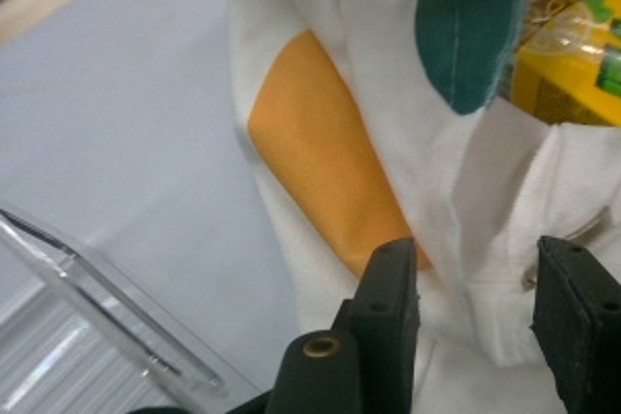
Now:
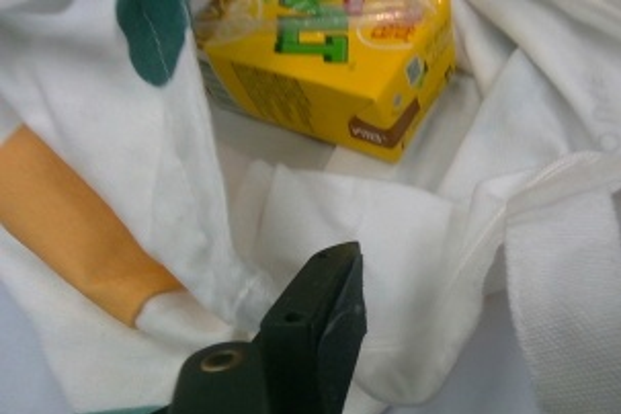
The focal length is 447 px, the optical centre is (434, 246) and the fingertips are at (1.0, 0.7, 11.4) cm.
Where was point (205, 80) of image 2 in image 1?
[499, 85]
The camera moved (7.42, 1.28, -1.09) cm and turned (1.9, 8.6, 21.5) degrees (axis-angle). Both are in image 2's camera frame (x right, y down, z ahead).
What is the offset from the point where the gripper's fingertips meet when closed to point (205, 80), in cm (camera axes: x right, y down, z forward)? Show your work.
In image 1: (499, 85)
Lens distortion: small
Without the rotation = (499, 85) rotated by (-1.9, -8.6, -21.5) degrees = (373, 101)
Parallax in x = 373 - 205 = 168 px
Pixels from centre = 373 - 434 = -61 px
Depth = (focal length * move right - pixels from centre * move ahead) / parallax = (447 * 7.42 - (-61) * (-1.09)) / 168 = (3316.74 - 66.49) / 168 = 3250.25 / 168 = 19.3 cm
Right of the camera = (x - centre x) * depth / focal length = (205 - 434) * 19.3 / 447 = -9.9 cm
Down from the camera = (y - centre y) * depth / focal length = (80 - 246) * 19.3 / 447 = -7.2 cm
Offset = (right, down, depth) - fingertips = (-9.9, -7.2, 19.3) - (1.0, 0.7, 11.4) = (-10.9, -7.9, 7.9) cm
Between the fingers? no
